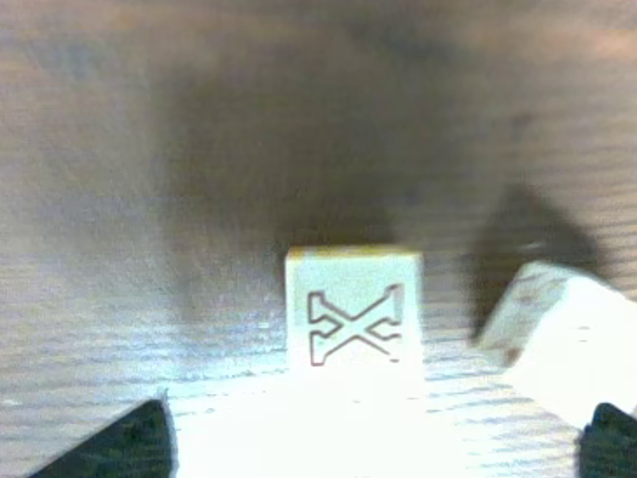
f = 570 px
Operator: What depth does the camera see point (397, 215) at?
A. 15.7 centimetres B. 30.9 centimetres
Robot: A. 15.7 centimetres
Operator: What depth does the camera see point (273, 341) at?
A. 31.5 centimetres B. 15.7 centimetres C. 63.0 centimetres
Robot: B. 15.7 centimetres
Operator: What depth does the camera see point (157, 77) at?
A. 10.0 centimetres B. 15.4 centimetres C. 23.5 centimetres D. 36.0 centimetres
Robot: B. 15.4 centimetres
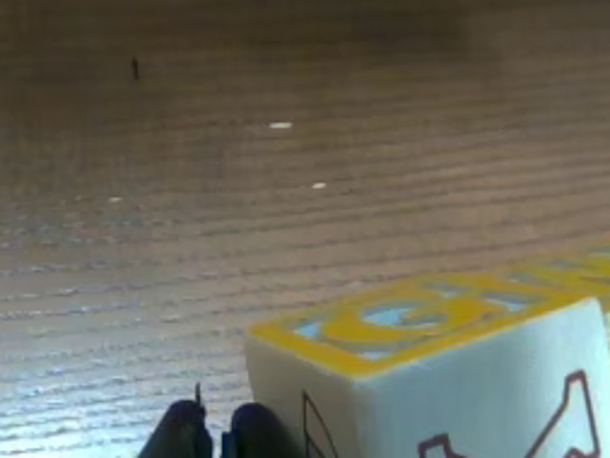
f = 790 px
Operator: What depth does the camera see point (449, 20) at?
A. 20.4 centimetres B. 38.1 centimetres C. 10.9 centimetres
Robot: A. 20.4 centimetres
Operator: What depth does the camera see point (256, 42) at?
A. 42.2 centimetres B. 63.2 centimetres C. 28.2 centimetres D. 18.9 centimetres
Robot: D. 18.9 centimetres
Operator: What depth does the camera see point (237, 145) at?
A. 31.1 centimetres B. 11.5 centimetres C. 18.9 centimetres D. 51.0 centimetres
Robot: C. 18.9 centimetres
